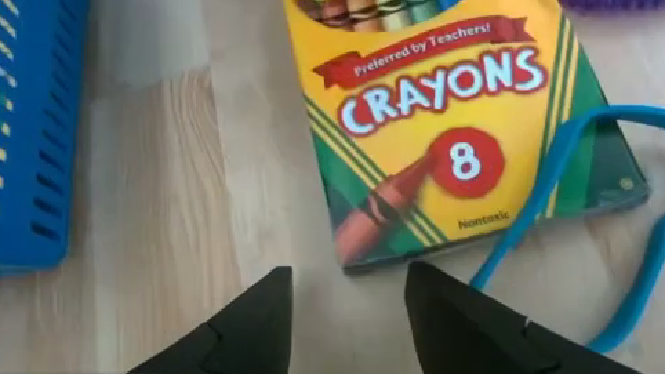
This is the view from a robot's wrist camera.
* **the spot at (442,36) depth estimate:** 11.3 cm
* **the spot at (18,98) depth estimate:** 11.1 cm
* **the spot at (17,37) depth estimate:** 11.3 cm
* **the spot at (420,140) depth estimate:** 10.5 cm
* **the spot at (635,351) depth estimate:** 9.4 cm
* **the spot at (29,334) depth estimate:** 11.3 cm
